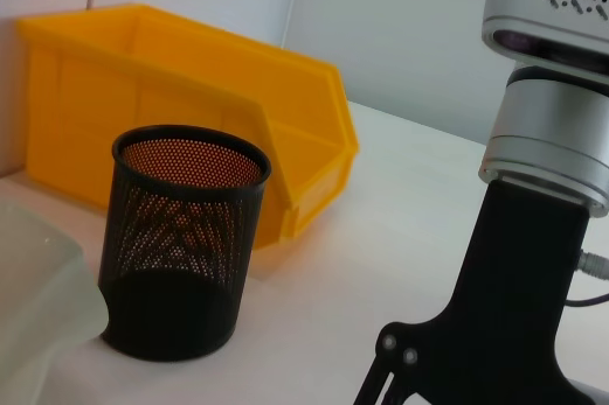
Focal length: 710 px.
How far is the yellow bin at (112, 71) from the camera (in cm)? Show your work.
True size ≈ 23.7 cm
Opposite edges: (30, 82), (350, 164)
Size in the image = sqrt((350 - 30)^2 + (164 - 82)^2) = 330 px
Distance from the camera = focal length * true size / size in the image = 710 * 23.7 / 330 = 51.0 cm
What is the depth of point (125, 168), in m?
0.353
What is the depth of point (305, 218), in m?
0.500
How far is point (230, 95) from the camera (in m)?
0.442
